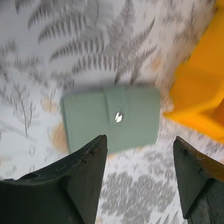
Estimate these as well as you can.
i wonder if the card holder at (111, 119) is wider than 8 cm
Yes
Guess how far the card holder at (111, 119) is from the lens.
Approx. 21.4 cm
